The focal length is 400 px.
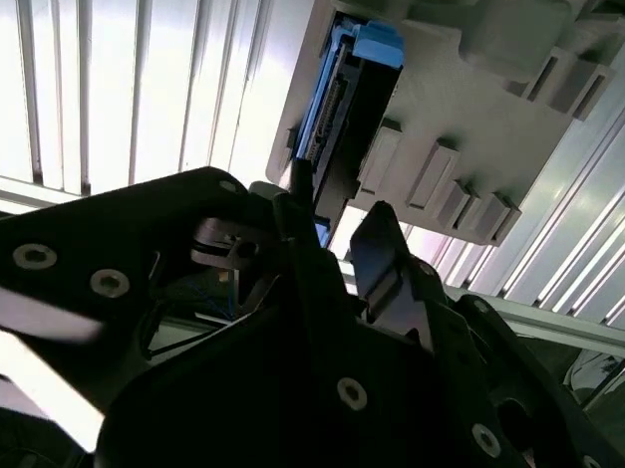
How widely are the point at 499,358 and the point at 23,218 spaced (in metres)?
0.113

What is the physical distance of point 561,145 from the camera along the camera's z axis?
30.5 cm

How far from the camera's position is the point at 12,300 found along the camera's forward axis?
0.199ft

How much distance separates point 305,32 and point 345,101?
0.151m

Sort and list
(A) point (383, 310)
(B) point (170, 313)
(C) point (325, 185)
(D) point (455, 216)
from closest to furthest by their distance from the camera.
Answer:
(A) point (383, 310) < (C) point (325, 185) < (D) point (455, 216) < (B) point (170, 313)

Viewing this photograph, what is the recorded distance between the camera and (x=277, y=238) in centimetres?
10.7

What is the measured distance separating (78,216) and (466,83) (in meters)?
0.272

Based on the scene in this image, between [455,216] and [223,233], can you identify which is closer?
[223,233]

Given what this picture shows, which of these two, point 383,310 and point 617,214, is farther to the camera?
point 617,214

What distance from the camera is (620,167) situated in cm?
31.4

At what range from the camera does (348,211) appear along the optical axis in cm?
34.1

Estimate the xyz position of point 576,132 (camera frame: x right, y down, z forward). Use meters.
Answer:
(0.203, -0.078, 0.300)

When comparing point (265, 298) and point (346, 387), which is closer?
point (346, 387)

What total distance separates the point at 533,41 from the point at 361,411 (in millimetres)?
141

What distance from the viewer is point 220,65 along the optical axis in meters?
0.280

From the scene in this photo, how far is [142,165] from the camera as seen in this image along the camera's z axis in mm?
323

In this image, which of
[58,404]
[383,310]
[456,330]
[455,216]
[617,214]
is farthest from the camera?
[617,214]

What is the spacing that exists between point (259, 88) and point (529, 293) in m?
0.316

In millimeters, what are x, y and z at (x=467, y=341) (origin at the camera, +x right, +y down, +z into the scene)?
(35, 25, 91)

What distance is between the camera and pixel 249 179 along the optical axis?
0.327 m

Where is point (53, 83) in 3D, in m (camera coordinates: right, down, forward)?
(-0.193, -0.112, 0.288)

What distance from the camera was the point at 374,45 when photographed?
4.89 inches

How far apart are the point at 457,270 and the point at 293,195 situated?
0.289 metres
